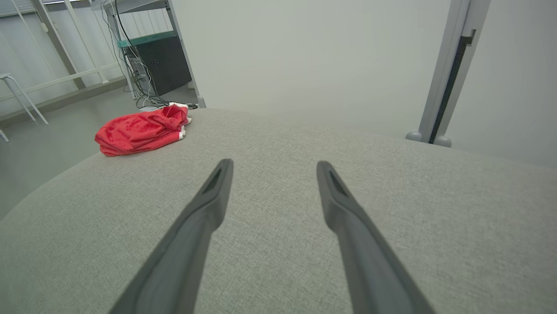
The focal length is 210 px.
The estimated width of the garment is 8.1 centimetres.
From where the picture was taken, the garment is about 40.6 centimetres away.
